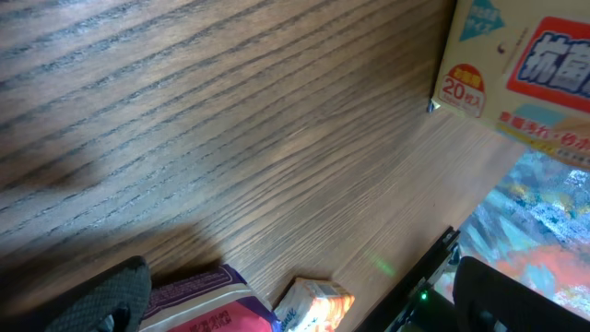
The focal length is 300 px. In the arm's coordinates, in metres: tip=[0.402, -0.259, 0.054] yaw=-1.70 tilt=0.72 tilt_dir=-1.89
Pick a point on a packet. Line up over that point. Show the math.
Packet: pixel (316, 302)
Spot straight below the gripper: (203, 183)
Gap right in the image ≈ 0.057 m
Gap up in the image ≈ -0.123 m
Image right, in the arm's axes = (cos(yaw), sin(yaw)) = (cos(-1.70), sin(-1.70)) = (-0.129, -0.992)
Image up, in the arm's axes = (-sin(yaw), cos(yaw)) = (0.992, -0.129)
Move = gap right * image right + gap up * image up = 0.057 * (-0.129, -0.992) + (-0.123) * (0.992, -0.129) = (-0.129, -0.041) m
New position = tip + move = (0.402, -0.259) + (-0.129, -0.041) = (0.273, -0.300) m
Length of the move = sqrt((-0.129)^2 + (-0.041)^2) = 0.135 m
Already lined up (within 0.02 m)? 0.135 >= 0.02, so no
